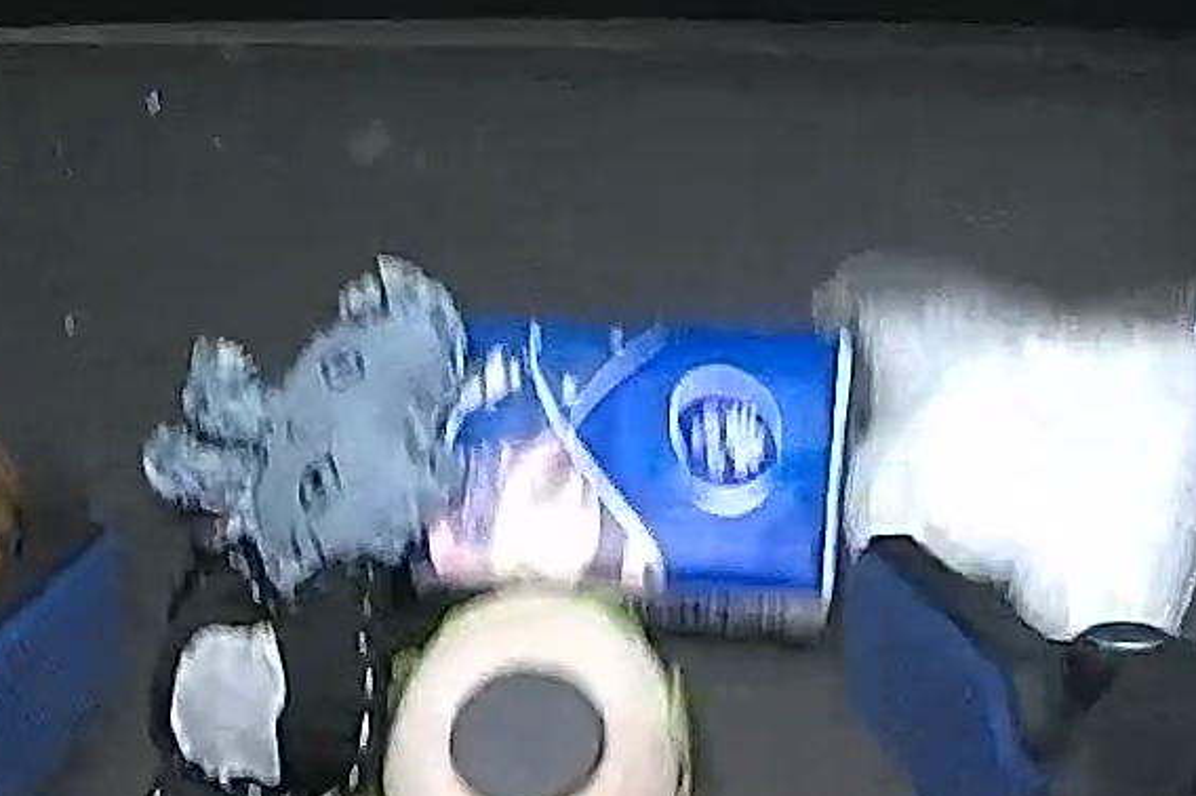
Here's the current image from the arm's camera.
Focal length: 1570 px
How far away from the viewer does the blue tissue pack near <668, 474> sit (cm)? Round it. Looks like 26 cm.
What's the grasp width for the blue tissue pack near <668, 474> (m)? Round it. Around 0.06 m across.
